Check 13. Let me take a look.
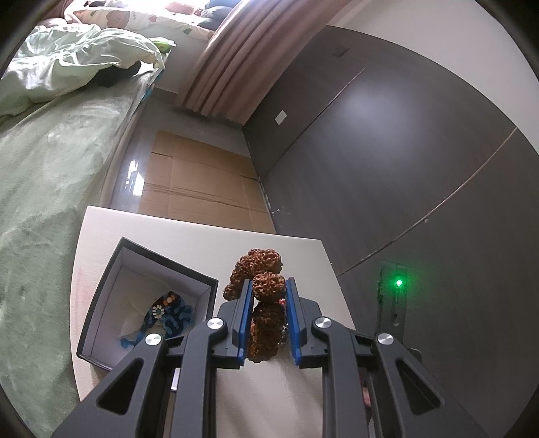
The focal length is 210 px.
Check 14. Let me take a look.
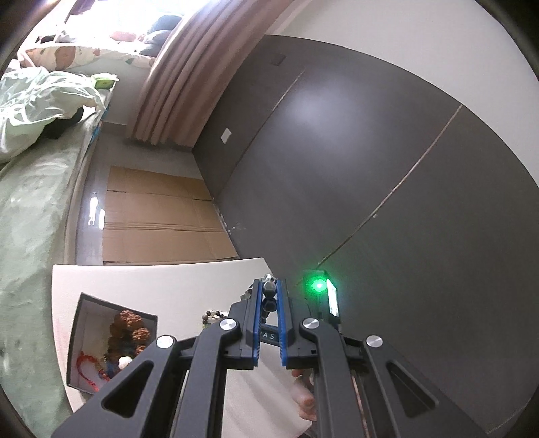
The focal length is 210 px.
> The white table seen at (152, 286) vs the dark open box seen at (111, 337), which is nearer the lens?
The dark open box
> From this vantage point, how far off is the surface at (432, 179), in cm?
49.3 centimetres
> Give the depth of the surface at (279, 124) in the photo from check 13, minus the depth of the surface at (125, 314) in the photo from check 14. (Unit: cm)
104.3 centimetres
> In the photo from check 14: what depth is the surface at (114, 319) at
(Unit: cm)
18.6 centimetres
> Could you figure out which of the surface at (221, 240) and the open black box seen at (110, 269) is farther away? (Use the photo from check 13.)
The surface at (221, 240)
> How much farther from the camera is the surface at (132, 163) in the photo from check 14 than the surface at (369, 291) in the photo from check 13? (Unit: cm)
41.0 centimetres
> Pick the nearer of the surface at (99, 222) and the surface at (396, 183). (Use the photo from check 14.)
The surface at (396, 183)
